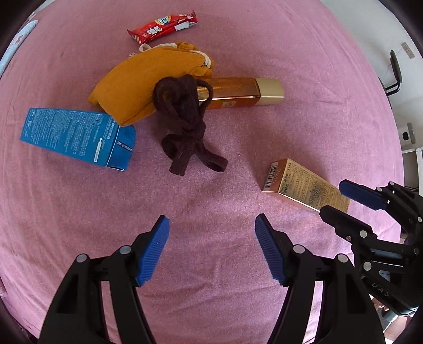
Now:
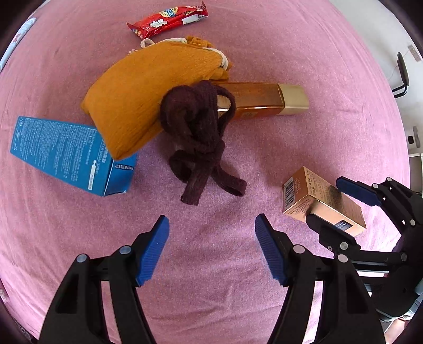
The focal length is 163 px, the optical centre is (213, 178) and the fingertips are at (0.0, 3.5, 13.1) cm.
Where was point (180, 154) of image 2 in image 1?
[170, 136]
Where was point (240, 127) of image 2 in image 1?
[222, 116]
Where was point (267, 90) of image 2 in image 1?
[245, 83]
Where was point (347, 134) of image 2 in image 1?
[328, 123]
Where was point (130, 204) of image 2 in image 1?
[127, 180]
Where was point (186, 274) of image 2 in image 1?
[175, 247]
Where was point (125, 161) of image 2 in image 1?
[125, 141]
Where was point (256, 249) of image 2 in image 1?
[240, 224]
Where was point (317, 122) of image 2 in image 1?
[295, 111]
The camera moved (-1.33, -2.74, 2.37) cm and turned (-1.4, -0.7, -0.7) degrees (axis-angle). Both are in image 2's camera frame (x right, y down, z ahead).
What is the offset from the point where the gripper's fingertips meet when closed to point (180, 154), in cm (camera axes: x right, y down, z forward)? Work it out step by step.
Same point in image 1: (170, 136)
Lens distortion: small
Corrected for the turn = (170, 136) rotated by (1.4, 0.7, 0.7) degrees = (172, 131)
Disparity in y = 131 − 154 = -23 px
Pixels from centre = 131 − 178 = -47 px
Depth = (focal length × move down − pixels from centre × move ahead) / disparity = (163 × (-2.74) − (-47) × 2.37) / (-23) = (-446.62 − (-111.39)) / (-23) = -335.23 / (-23) = 14.6 cm
Right of the camera = (x − centre x) × depth / focal length = (180 − 213) × 14.6 / 163 = -3.0 cm
Down from the camera = (y − centre y) × depth / focal length = (154 − 178) × 14.6 / 163 = -2.1 cm
From the fingertips = (right, down, depth) − fingertips = (-3.0, -2.1, 14.6) − (0.0, 3.5, 13.1) = (-3.0, -5.6, 1.5) cm
Between the fingers? no
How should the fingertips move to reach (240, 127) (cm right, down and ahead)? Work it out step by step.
Same point in image 1: (222, 116)
Lens distortion: too large to triangulate
Depth by eye ≈ 16.1 cm
Right of the camera ≈ 2.8 cm
Down from the camera ≈ -5.2 cm
From the fingertips = (right, down, depth) − fingertips = (2.8, -5.2, 16.1) − (0.0, 3.5, 13.1) = (2.8, -8.7, 3.0) cm
Between the fingers? no
